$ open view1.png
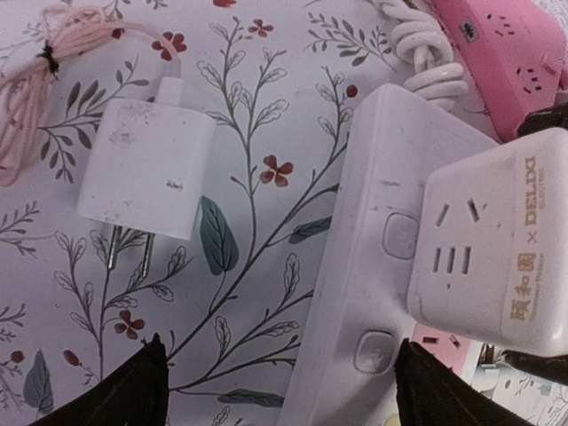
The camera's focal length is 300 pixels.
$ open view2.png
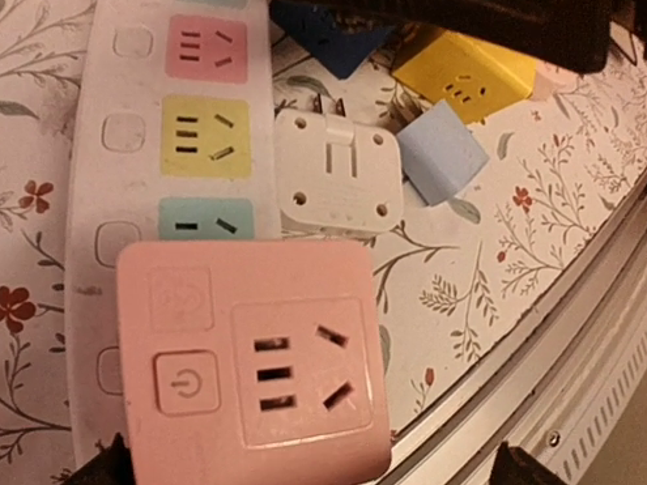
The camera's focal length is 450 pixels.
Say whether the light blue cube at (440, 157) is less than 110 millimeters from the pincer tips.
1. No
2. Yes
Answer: 1.
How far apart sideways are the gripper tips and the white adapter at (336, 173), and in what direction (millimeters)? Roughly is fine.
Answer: 10 millimeters right
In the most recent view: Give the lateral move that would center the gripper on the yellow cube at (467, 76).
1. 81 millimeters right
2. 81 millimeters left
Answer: 1.
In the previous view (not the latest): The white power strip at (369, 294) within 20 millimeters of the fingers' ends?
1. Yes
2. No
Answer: 2.
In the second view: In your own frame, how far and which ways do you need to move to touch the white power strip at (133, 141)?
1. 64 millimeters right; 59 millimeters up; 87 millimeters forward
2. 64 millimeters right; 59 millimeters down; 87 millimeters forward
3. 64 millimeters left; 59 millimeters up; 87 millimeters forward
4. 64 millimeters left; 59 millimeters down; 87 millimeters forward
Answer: 3.
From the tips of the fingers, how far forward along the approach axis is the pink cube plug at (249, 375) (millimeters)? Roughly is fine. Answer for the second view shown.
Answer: 6 millimeters
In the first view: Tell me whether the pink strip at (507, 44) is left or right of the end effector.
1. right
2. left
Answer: 1.
